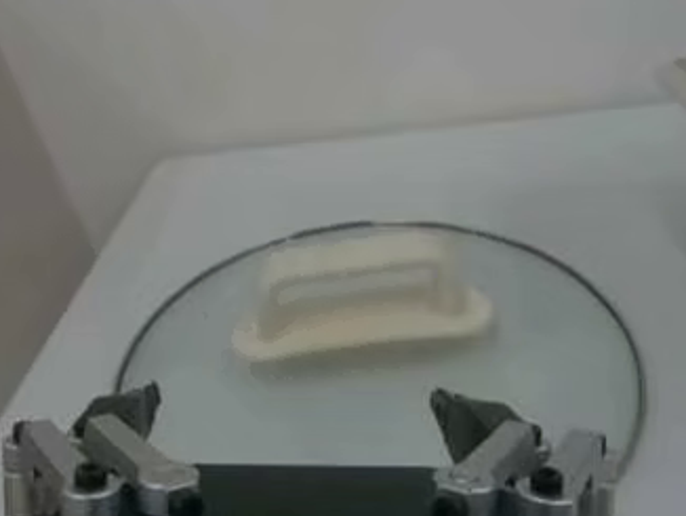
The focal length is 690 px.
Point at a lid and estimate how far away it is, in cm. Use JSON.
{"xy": [261, 405], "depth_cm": 37.4}
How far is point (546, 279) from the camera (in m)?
0.42
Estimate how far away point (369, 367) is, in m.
0.38
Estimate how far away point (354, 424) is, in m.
0.35
